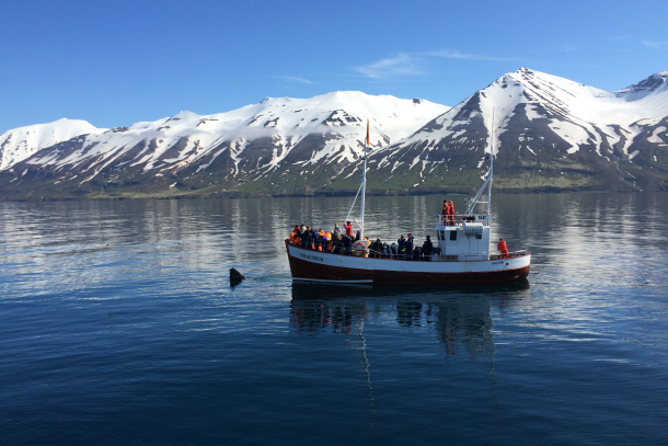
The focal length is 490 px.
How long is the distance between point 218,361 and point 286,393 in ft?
20.4

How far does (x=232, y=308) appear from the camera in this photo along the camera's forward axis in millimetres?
39250

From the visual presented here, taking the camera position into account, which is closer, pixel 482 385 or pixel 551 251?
pixel 482 385

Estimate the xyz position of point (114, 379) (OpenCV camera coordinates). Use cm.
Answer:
(-1120, 799, 2497)

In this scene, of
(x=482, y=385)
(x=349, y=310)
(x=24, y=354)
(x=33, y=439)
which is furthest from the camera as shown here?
(x=349, y=310)

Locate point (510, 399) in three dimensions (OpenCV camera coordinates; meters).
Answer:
(7.92, 7.90, 21.92)

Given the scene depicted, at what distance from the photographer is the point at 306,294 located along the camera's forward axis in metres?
44.7

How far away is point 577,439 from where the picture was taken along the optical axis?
1850 cm

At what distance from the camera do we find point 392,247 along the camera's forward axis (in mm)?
47750

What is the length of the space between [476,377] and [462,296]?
62.6 feet

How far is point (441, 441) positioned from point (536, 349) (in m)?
12.7

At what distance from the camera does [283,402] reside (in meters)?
21.9

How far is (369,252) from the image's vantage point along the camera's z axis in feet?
157

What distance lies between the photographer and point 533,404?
2134 cm

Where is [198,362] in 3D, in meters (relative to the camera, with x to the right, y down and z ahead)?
(-7.52, 7.73, 27.20)

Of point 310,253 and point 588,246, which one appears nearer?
point 310,253

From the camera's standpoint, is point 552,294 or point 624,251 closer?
point 552,294

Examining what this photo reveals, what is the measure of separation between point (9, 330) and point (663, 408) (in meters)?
39.1

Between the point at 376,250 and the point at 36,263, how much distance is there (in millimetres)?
45611

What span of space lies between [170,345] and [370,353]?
40.4ft

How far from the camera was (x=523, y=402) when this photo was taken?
21578 millimetres

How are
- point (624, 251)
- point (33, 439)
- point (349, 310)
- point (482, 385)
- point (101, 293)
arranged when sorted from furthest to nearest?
point (624, 251) → point (101, 293) → point (349, 310) → point (482, 385) → point (33, 439)

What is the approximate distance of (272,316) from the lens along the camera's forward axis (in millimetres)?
37031
